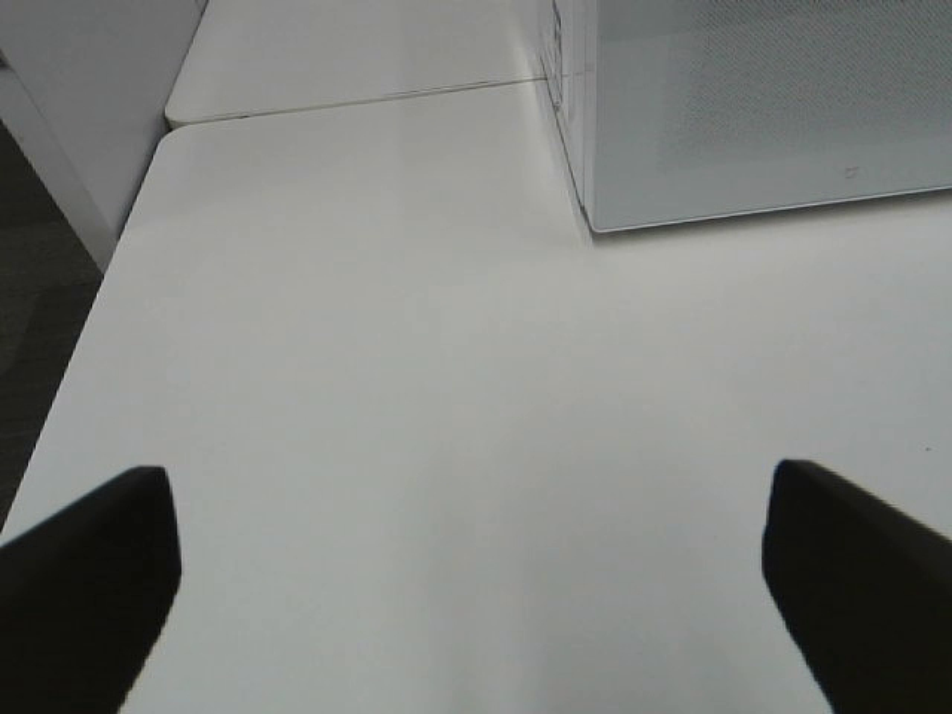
Prompt: In the wrist cam, what up/down offset separates the end effector's pointing axis from the microwave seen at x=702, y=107? (in centimetres)
Response: up 3.7

Prompt: How far apart sideways are the gripper tips and the microwave, and in what direction? (in centimetres)
Response: right 14.4

Prompt: How far ahead, along the approach direction, is the microwave from the gripper fingers? (in centimetres)
Response: 35.9

